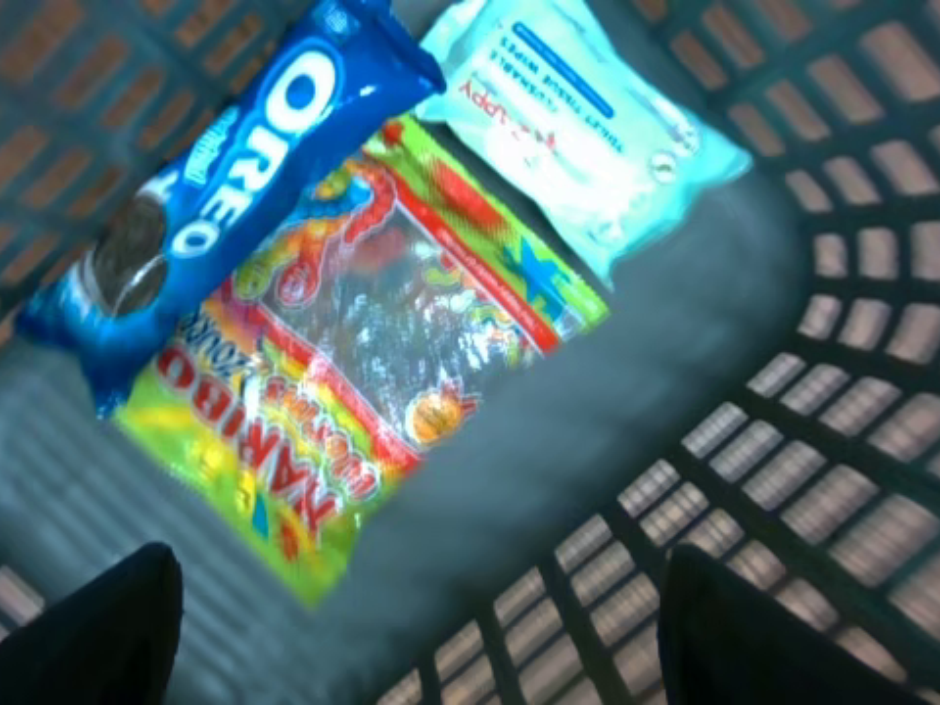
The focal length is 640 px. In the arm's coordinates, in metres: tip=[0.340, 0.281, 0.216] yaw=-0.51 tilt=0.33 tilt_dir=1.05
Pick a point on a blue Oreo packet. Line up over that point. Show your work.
Blue Oreo packet: at (351, 71)
Spot straight below the gripper: (408, 384)
Offset right in the image ≈ -0.022 m
Offset up in the image ≈ 0.118 m
Image right, in the arm's axes = (cos(yaw), sin(yaw)) = (cos(-0.51), sin(-0.51)) = (0.873, -0.488)
Image up, in the arm's axes = (-sin(yaw), cos(yaw)) = (0.488, 0.873)
Move = offset right × image right + offset up × image up = -0.022 × (0.873, -0.488) + 0.118 × (0.488, 0.873) = (0.038, 0.114) m
Goal = tip + move = (0.340, 0.281) + (0.038, 0.114) = (0.378, 0.395) m
Length of the move = √(0.038² + 0.114²) = 0.120 m
Lined up before moving (within 0.02 m)? 0.120 ≥ 0.02, so no
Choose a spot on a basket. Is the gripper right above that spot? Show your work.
Basket: at (786, 418)
Spot straight below the gripper: (408, 384)
Offset right in the image ≈ 0.142 m
Offset up in the image ≈ -0.006 m
Image right, in the arm's axes = (cos(yaw), sin(yaw)) = (cos(-0.51), sin(-0.51)) = (0.873, -0.488)
Image up, in the arm's axes = (-sin(yaw), cos(yaw)) = (0.488, 0.873)
Move = offset right × image right + offset up × image up = 0.142 × (0.873, -0.488) + (-0.006) × (0.488, 0.873) = (0.121, -0.075) m
Goal = tip + move = (0.340, 0.281) + (0.121, -0.075) = (0.461, 0.206) m
Length of the move = √(0.121² + (-0.075)²) = 0.142 m
Lined up (within 0.02 m)? 0.142 ≥ 0.02, so no
